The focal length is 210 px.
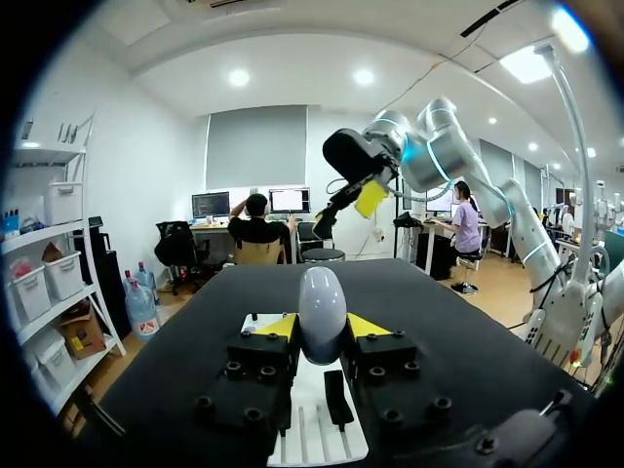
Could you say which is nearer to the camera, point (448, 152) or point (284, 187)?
point (448, 152)

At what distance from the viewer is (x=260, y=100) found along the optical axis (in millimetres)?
2351

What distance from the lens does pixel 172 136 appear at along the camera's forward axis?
1.995 meters

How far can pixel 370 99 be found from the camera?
2392mm

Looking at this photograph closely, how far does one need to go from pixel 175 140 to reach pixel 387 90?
2952 millimetres

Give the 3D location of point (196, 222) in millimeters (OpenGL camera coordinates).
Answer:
(-1701, 207, -2422)

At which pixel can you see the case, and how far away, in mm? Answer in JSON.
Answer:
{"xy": [321, 310], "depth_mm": 91}

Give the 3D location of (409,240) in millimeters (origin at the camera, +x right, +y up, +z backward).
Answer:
(1273, -34, -2767)

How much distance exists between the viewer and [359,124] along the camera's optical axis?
108.21 inches

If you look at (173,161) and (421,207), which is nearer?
(173,161)

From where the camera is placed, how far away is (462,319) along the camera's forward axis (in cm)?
31.9

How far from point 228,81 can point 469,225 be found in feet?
10.244

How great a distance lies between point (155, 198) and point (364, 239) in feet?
9.602

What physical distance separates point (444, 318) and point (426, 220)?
2.214 meters

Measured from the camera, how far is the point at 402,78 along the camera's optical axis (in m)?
1.727

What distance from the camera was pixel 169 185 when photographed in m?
2.101

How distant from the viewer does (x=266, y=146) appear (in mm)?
2656

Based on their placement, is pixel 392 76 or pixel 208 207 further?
pixel 208 207
